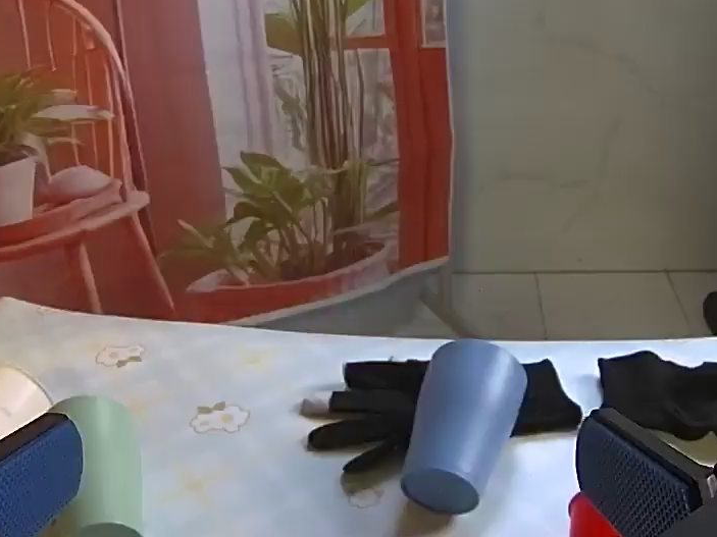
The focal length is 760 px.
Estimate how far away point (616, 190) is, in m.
1.433
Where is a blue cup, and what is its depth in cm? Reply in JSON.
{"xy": [474, 383], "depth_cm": 46.9}
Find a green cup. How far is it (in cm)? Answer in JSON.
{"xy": [100, 526], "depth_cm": 40.3}
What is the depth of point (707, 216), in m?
1.429
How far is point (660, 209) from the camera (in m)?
1.437
